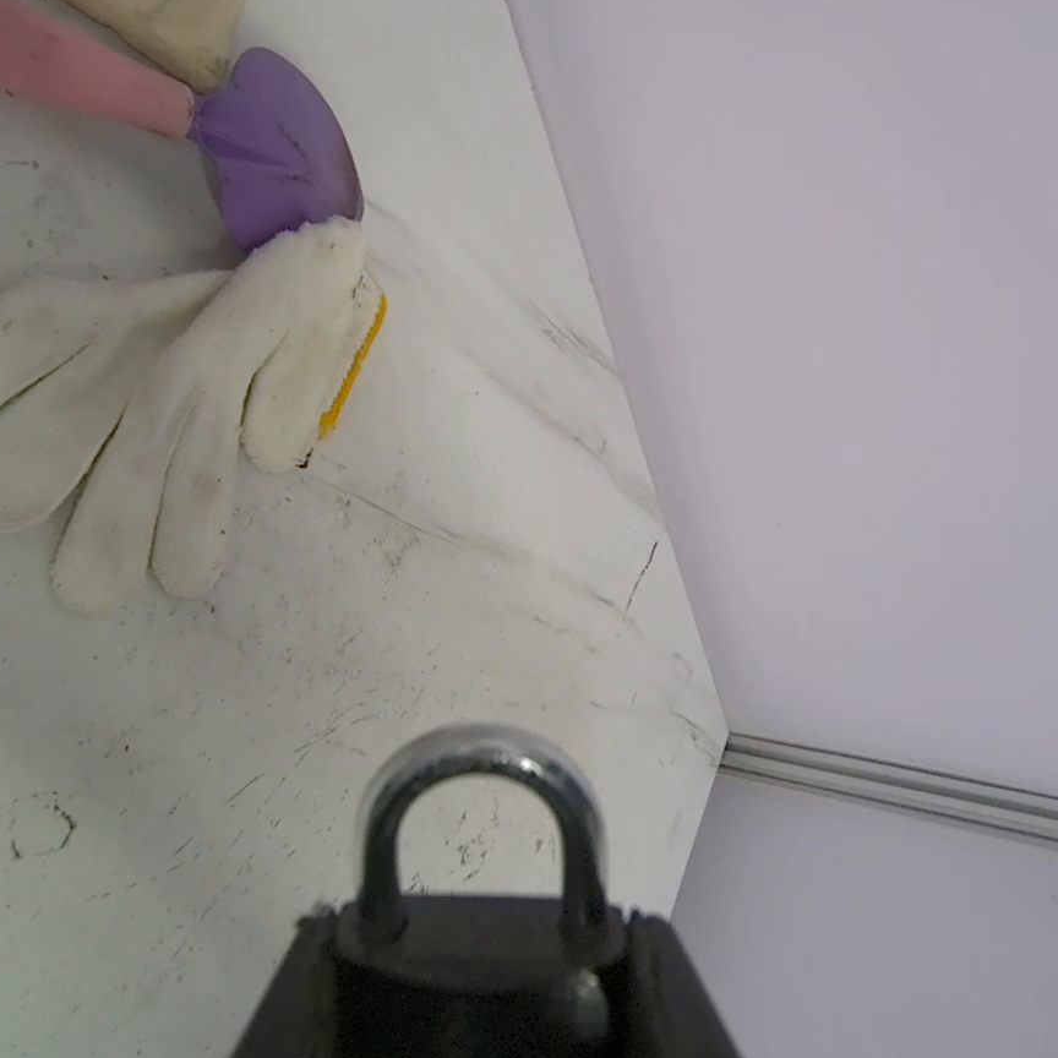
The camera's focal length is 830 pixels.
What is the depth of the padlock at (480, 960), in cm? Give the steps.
Real size ≈ 2.9 cm
Edges: (337, 960), (619, 960)
Size in pixels = 619 - 337 = 282 px
Depth = focal length × real size / size in pixels = 830 × 2.9 / 282 = 8.5 cm
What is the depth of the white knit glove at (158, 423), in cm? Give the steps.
Real size ≈ 10.8 cm
Edges: (130, 284), (194, 596)
Size in pixels = √((194 - 130)² + (596 - 284)²) = 318 px
Depth = focal length × real size / size in pixels = 830 × 10.8 / 318 = 28.2 cm
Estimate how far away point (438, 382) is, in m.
0.44
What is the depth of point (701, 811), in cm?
79.1
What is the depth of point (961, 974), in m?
0.68
